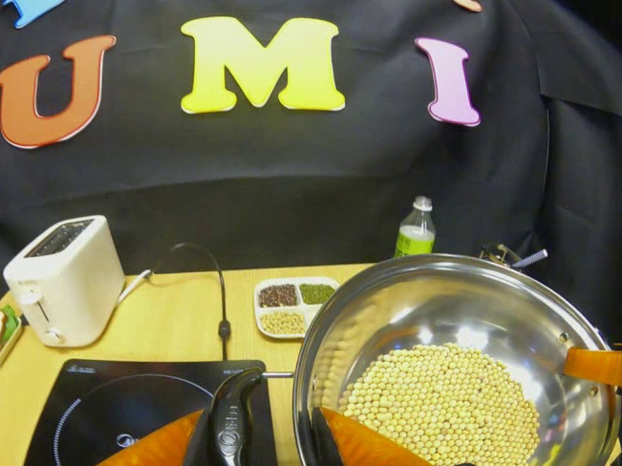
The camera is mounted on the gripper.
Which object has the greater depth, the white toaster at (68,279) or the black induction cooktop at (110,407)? white toaster
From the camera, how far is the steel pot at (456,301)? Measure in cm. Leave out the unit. 23.4
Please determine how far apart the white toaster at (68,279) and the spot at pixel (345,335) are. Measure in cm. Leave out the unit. 35.9
